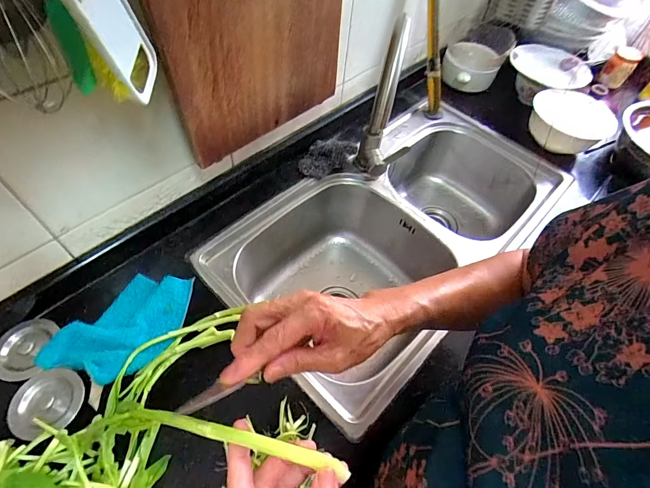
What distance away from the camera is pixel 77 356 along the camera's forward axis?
20.45 inches

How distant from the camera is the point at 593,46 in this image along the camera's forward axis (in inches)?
42.29

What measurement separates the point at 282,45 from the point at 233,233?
13.23 inches

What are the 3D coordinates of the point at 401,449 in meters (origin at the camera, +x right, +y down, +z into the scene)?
(0.069, 0.187, 0.328)

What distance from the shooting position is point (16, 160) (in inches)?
16.76

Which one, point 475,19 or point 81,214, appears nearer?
point 81,214

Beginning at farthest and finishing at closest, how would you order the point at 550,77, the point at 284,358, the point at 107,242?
the point at 550,77 > the point at 107,242 > the point at 284,358

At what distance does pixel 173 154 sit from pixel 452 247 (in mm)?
546

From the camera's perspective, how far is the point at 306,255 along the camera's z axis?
92.6 centimetres

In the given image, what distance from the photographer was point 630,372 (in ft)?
0.606

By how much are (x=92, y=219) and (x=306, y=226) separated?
0.451 meters

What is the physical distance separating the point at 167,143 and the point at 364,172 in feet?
1.385

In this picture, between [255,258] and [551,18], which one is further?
[551,18]

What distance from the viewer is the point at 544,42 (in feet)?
3.345

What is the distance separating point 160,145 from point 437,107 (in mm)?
751

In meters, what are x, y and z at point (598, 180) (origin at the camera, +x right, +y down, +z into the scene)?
(0.654, -0.151, 0.865)

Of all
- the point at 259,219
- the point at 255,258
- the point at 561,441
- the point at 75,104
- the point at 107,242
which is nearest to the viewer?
the point at 561,441

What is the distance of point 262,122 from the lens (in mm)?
613

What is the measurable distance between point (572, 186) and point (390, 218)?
1.390ft

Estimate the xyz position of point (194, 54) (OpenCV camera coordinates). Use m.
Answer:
(-0.163, -0.236, 0.451)

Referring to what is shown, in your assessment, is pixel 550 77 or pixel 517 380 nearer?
pixel 517 380

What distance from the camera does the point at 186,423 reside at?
277mm

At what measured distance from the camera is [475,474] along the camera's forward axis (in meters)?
0.221
